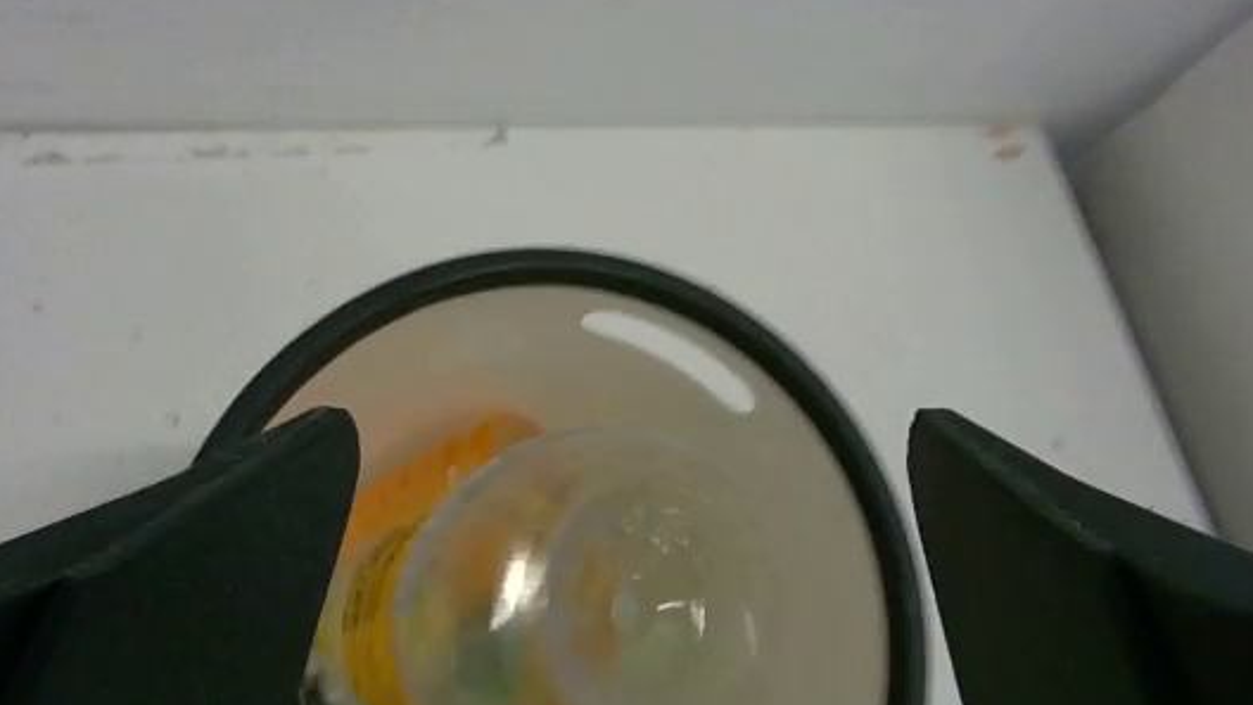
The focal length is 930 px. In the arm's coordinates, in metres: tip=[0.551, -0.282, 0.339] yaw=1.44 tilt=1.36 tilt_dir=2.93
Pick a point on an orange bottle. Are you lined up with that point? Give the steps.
Orange bottle: pixel (411, 551)
Where the gripper would land, going straight down: (470, 591)
Gap right in the picture ≈ -0.018 m
Gap up in the picture ≈ 0.010 m
Picture right, in the arm's axes = (cos(yaw), sin(yaw)) = (cos(1.44), sin(1.44)) = (0.130, 0.991)
Picture up, in the arm's axes = (-sin(yaw), cos(yaw)) = (-0.991, 0.130)
Move = gap right × picture right + gap up × picture up = -0.018 × (0.130, 0.991) + 0.010 × (-0.991, 0.130) = (-0.012, -0.017) m
New position = tip + move = (0.551, -0.282) + (-0.012, -0.017) = (0.539, -0.299) m
Distance to move = √((-0.012)² + (-0.017)²) = 0.021 m
Lined up (within 0.02 m)? 0.021 ≥ 0.02, so no
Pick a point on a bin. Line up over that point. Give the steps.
Bin: pixel (862, 456)
Where the gripper would land, going straight down: (470, 591)
Gap right in the picture ≈ 0.101 m
Gap up in the picture ≈ 0.036 m
Picture right, in the arm's axes = (cos(yaw), sin(yaw)) = (cos(1.44), sin(1.44)) = (0.130, 0.991)
Picture up, in the arm's axes = (-sin(yaw), cos(yaw)) = (-0.991, 0.130)
Move = gap right × picture right + gap up × picture up = 0.101 × (0.130, 0.991) + 0.036 × (-0.991, 0.130) = (-0.023, 0.105) m
New position = tip + move = (0.551, -0.282) + (-0.023, 0.105) = (0.528, -0.177) m
Distance to move = √((-0.023)² + 0.105²) = 0.107 m
Lined up to begin with (within 0.02 m)? 0.107 ≥ 0.02, so no
